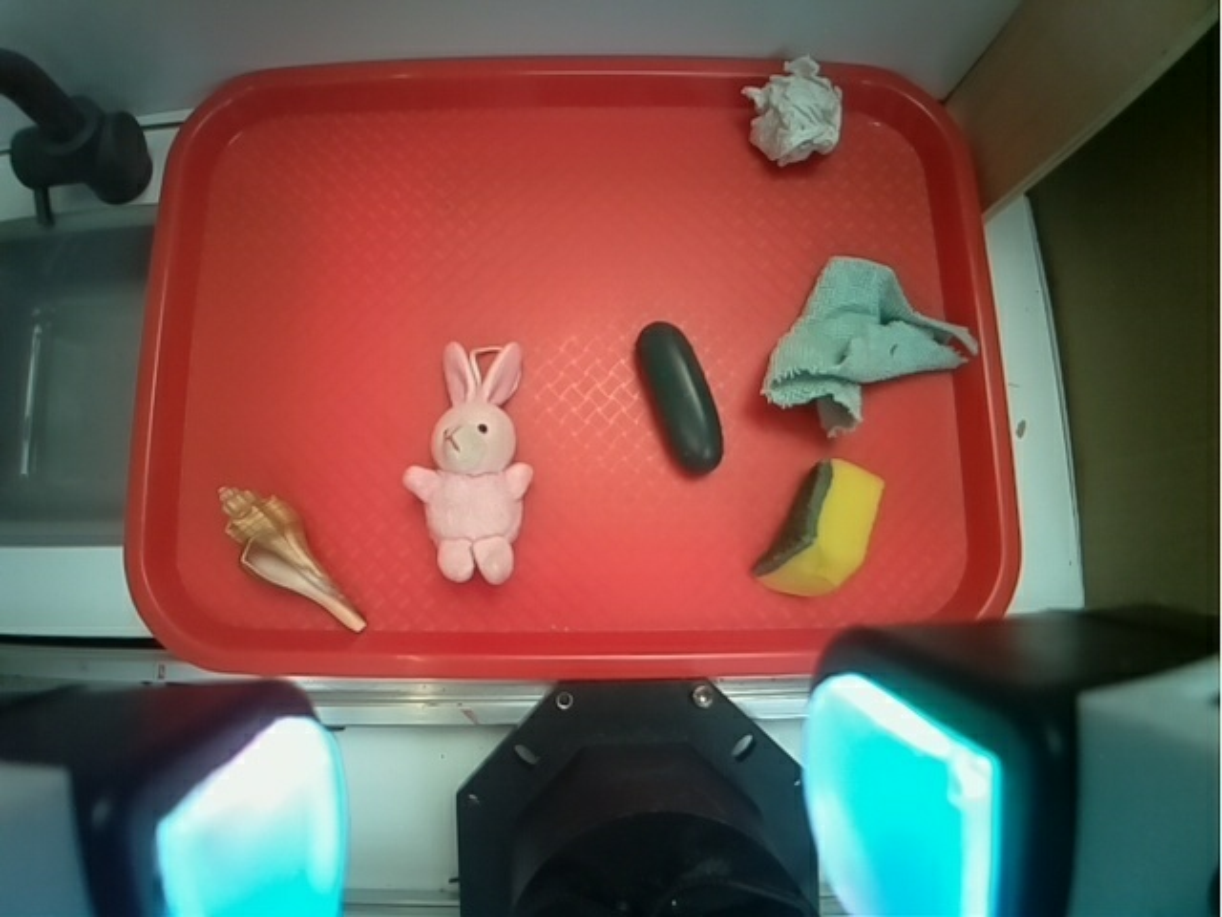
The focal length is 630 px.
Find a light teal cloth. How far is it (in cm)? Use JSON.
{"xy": [860, 344], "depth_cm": 26.6}
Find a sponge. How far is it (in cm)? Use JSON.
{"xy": [825, 528], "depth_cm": 25.7}
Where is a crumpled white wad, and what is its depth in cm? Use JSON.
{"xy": [795, 111], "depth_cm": 29.1}
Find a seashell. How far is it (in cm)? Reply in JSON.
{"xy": [287, 556], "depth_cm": 26.4}
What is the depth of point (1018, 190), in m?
0.284
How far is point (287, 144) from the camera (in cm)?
31.0
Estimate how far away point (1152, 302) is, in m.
0.254
